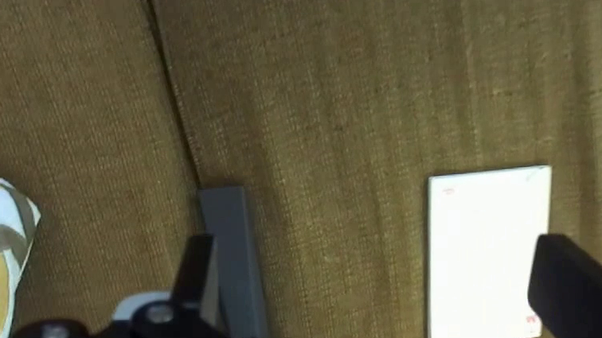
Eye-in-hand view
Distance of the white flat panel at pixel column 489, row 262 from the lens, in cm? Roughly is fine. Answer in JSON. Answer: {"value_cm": 59}
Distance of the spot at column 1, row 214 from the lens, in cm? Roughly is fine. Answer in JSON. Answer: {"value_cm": 46}
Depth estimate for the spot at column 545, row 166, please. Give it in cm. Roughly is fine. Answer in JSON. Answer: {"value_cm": 58}
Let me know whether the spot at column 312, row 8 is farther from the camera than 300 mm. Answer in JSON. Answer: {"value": true}
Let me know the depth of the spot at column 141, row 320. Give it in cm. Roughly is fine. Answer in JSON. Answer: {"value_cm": 11}
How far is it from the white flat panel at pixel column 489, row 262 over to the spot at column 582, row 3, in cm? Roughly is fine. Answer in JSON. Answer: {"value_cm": 25}
